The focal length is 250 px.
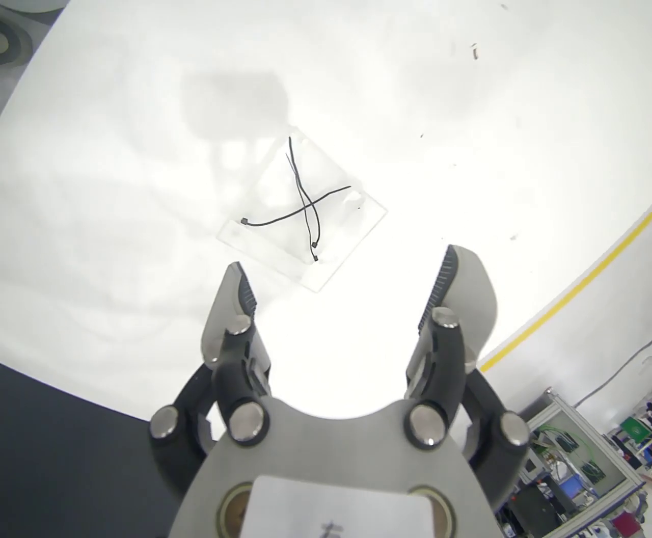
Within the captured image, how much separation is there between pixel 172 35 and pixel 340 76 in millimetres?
116

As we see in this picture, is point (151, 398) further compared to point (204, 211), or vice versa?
point (151, 398)

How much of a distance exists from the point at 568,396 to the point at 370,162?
13.275 feet

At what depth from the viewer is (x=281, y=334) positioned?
275 mm

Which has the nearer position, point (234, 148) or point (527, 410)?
point (234, 148)

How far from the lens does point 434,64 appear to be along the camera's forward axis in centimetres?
18.8

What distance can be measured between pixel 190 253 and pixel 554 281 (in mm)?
487

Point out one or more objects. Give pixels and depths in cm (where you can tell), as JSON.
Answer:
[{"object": "clear sheet", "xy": [274, 249]}, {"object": "table", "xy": [127, 168], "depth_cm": 16.9}]

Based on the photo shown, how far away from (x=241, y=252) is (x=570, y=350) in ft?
10.152

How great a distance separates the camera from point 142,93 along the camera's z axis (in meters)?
0.153

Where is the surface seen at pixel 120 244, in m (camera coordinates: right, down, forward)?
(-0.176, -0.009, 0.191)

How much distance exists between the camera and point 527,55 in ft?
0.660

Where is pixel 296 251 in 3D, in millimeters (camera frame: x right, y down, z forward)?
(-32, -4, 233)

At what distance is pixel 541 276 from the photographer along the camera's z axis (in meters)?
0.340

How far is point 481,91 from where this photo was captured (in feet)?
0.677

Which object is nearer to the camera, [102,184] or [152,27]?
[152,27]

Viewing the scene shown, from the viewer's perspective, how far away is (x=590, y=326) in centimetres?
199.7

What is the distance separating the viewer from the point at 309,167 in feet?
0.660
